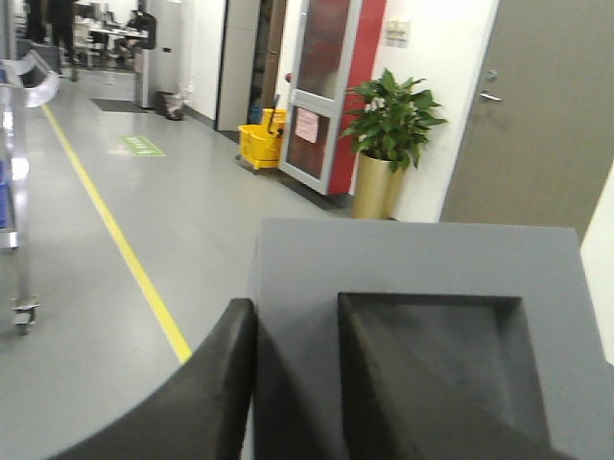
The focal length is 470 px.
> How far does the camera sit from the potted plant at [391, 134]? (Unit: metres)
2.792 m
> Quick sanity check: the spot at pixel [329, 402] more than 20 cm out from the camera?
no
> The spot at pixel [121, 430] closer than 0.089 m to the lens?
yes
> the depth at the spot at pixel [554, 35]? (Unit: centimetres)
232.3 cm
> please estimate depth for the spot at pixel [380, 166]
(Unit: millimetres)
2878 mm
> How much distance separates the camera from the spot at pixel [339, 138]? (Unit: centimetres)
333.7 cm
